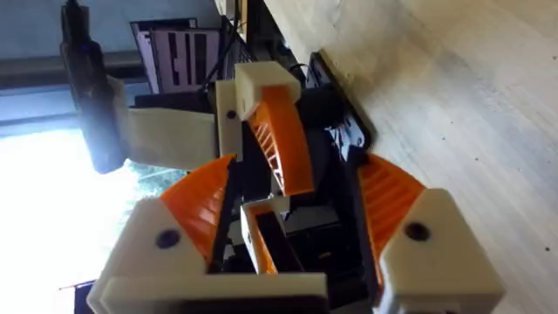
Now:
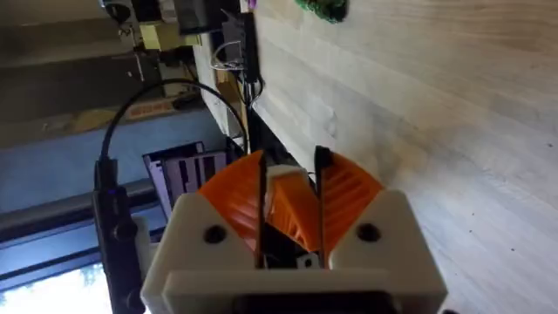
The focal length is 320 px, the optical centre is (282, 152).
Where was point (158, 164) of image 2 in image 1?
[146, 35]
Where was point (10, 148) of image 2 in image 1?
out of view
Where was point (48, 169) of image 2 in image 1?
[26, 21]
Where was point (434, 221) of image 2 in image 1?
[413, 125]
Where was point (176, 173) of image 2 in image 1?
[165, 46]
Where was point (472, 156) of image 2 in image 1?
[472, 63]
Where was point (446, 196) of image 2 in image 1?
[432, 102]
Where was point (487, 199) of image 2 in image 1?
[471, 108]
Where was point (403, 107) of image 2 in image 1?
[417, 0]
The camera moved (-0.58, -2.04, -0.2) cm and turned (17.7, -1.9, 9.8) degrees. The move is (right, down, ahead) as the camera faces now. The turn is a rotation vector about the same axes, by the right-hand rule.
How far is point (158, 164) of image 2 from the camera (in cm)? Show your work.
Match in image 1: (146, 35)
Lens distortion: small
Without the rotation = (146, 35) rotated by (-17.7, 1.9, -9.8) degrees = (156, 161)
Shift in y = 161 − 164 = -3 px, too small to triangulate
Estimated depth ≈ 178.2 cm
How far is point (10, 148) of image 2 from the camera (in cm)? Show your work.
Match in image 1: out of view, so can't triangulate
Estimated depth ≈ 262.8 cm
